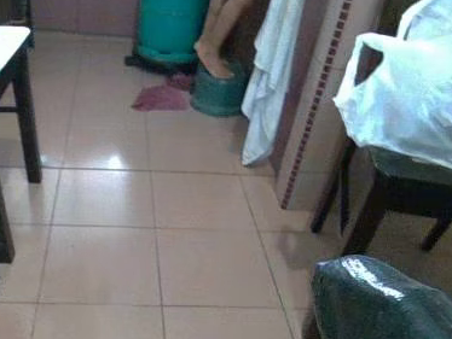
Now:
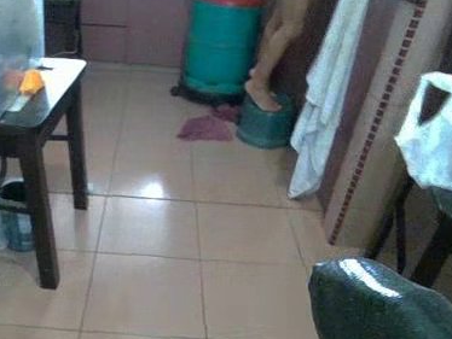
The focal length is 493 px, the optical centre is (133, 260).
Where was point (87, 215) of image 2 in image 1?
[41, 188]
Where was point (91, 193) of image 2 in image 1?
[44, 166]
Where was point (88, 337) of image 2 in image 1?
[46, 309]
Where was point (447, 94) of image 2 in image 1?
[380, 54]
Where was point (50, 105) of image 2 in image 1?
out of view
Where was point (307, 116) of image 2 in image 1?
[256, 82]
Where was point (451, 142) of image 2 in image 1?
[385, 102]
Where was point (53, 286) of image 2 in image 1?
[8, 260]
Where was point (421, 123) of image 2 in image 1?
[356, 84]
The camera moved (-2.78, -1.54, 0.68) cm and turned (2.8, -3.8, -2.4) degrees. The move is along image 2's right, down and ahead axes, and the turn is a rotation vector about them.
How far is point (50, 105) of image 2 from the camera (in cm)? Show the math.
Match in image 1: out of view, so can't triangulate
Depth ≈ 97.2 cm
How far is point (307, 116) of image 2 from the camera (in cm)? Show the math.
Match in image 1: (256, 82)
Lens distortion: small
Corrected for the turn = (256, 82) rotated by (-2.8, 3.8, 2.4) degrees = (296, 112)
Shift in x = 296 - 307 = -11 px
Pixels from centre = 296 - 133 = 163 px
Depth = (focal length · move right - pixels from centre · move ahead) / shift = (493 · (-2.78) - 163 · 0.68) / (-11) = (-1370.54 - 110.84) / (-11) = -1481.38 / (-11) = 134.7 cm
